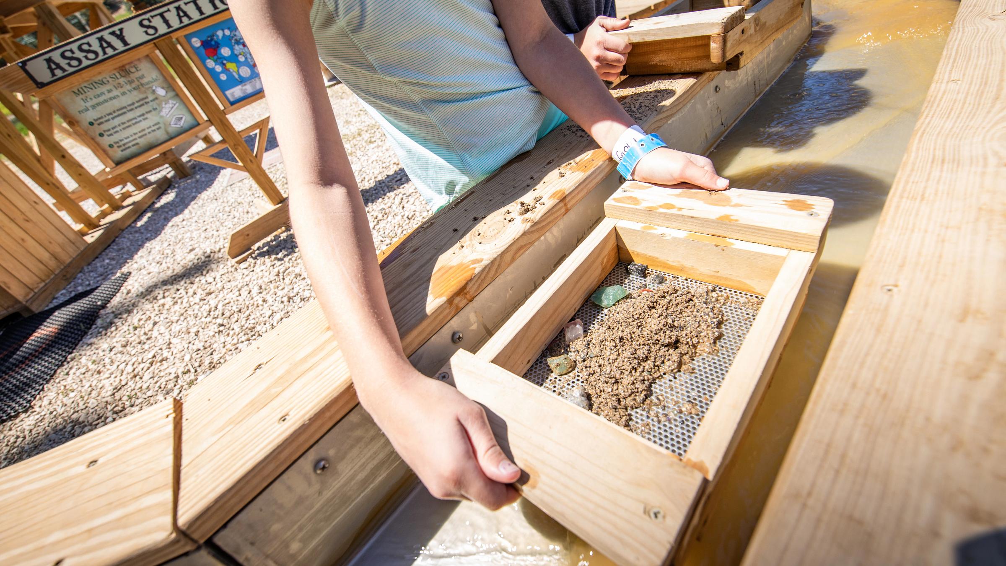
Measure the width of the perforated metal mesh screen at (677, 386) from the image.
Approximately 22.6 centimetres.
